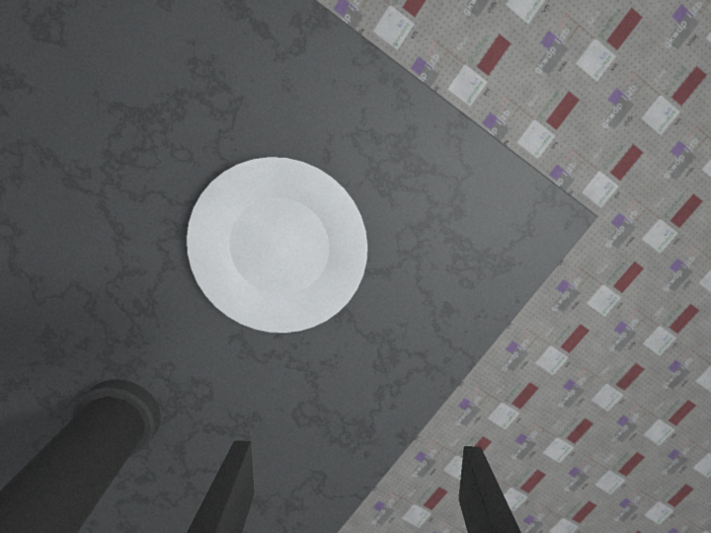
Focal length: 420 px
Depth check: which is nearer the camera, the plate seen at x=276, y=245 or the spot at pixel x=664, y=48?
the plate seen at x=276, y=245
Can you tell how far the spot at pixel x=586, y=236 is from the camera?
134 cm
How far do you reckon the plate seen at x=276, y=245 is from the spot at pixel x=586, y=236?
123 cm
